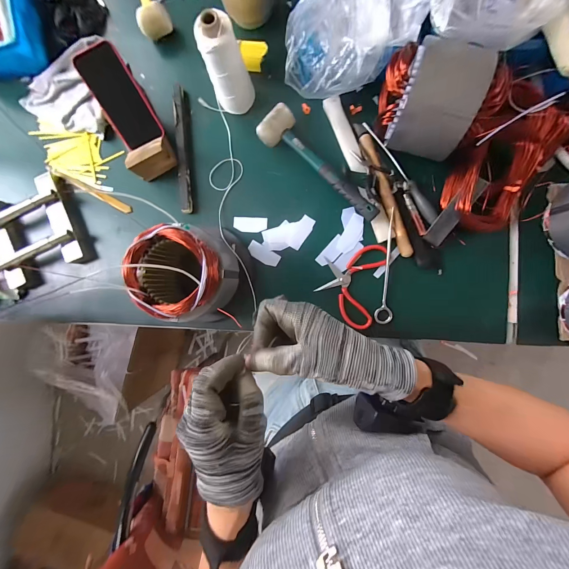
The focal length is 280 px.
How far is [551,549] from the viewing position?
0.138 m

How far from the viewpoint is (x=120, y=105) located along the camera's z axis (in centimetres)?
53.2

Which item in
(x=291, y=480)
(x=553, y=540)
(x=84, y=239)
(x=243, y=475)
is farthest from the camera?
(x=84, y=239)

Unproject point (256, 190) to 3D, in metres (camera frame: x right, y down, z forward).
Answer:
(-0.060, -0.201, 0.592)

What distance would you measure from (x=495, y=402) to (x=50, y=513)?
5.568ft

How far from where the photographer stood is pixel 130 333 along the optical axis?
897 mm

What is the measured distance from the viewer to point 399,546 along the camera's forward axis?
0.160 metres

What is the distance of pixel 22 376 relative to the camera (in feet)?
3.762

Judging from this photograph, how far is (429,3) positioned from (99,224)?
719 mm

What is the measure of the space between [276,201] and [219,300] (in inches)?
9.70

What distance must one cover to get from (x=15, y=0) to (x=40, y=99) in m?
0.171

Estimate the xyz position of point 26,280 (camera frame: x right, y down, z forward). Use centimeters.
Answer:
(-56.0, -0.9, 60.1)

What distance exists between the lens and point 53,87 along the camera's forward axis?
60.1 cm

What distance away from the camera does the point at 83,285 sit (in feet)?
1.991

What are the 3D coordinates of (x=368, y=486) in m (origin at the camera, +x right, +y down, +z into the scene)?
(0.059, 0.141, 0.194)

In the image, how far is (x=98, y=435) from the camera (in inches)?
50.33

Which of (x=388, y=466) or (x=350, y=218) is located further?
(x=350, y=218)

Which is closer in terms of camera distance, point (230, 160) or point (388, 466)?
point (388, 466)

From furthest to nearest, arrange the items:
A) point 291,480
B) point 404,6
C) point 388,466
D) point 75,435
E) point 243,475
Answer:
1. point 75,435
2. point 404,6
3. point 291,480
4. point 243,475
5. point 388,466

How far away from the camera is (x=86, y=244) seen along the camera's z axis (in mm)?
590

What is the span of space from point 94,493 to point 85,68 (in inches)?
62.23

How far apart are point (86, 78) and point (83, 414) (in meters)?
1.476

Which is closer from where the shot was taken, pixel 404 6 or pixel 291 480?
pixel 291 480
